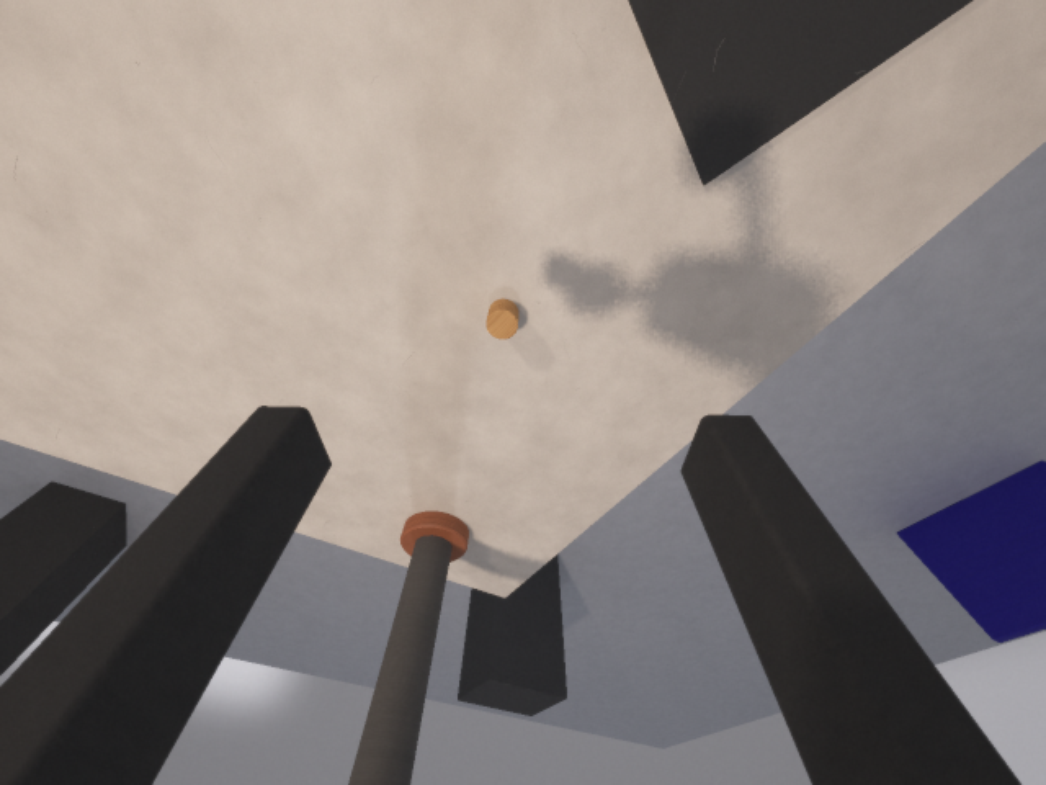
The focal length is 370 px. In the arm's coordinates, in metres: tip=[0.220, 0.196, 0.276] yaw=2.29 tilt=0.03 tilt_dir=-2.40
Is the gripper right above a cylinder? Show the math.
Cylinder: at (502, 319)
Going straight down, the gripper lands at: (521, 235)
Gap right in the image ≈ -0.014 m
Gap up in the image ≈ -0.060 m
Image right, in the arm's axes = (cos(yaw), sin(yaw)) = (cos(2.29), sin(2.29)) = (-0.659, 0.752)
Image up, in the arm's axes = (-sin(yaw), cos(yaw)) = (-0.752, -0.659)
Move = gap right × image right + gap up × image up = -0.014 × (-0.659, 0.752) + (-0.060) × (-0.752, -0.659) = (0.054, 0.029) m
Target = tip + move = (0.220, 0.196) + (0.054, 0.029) = (0.274, 0.225) m
Length of the move = √(0.054² + 0.029²) = 0.061 m
Lined up (within 0.02 m)? 0.061 ≥ 0.02, so no
